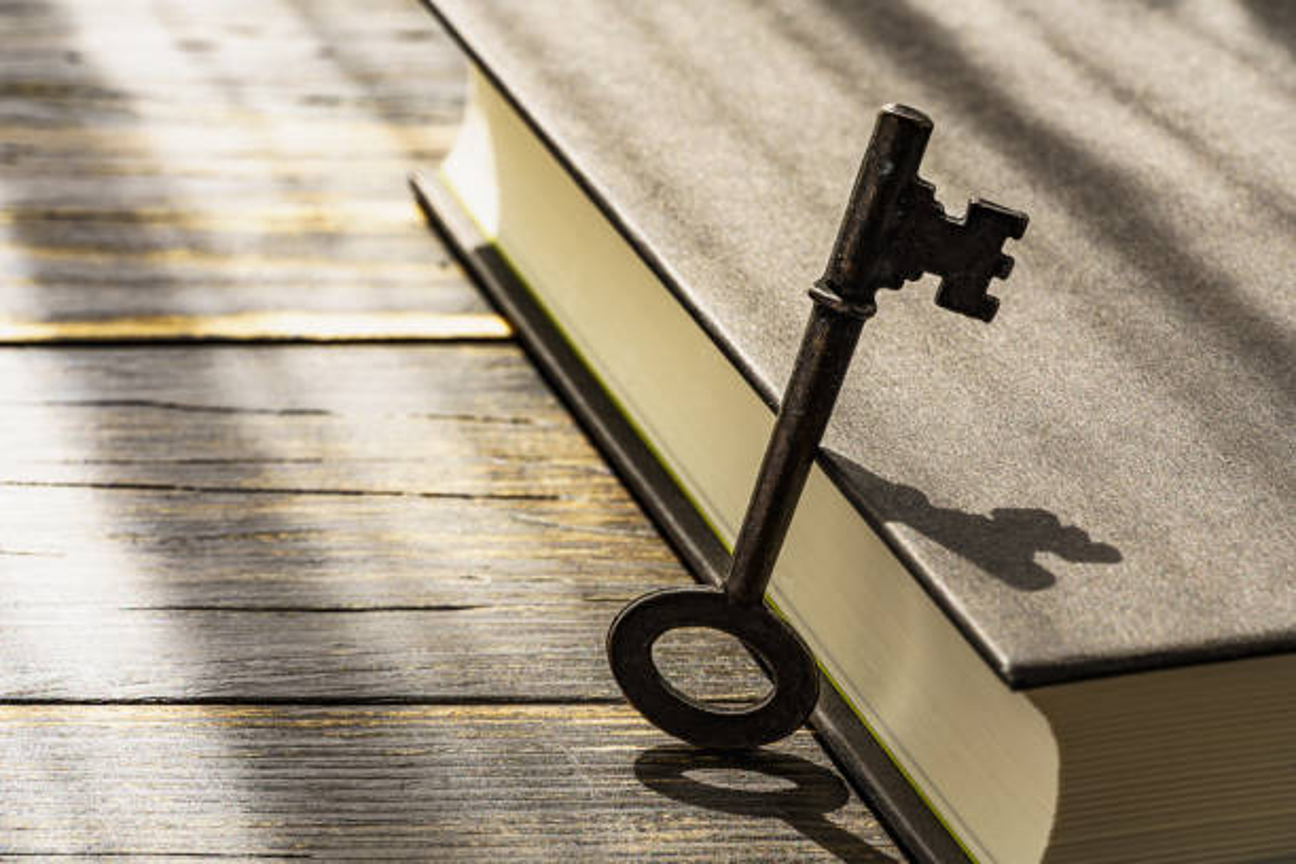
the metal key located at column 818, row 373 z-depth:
0.297 m
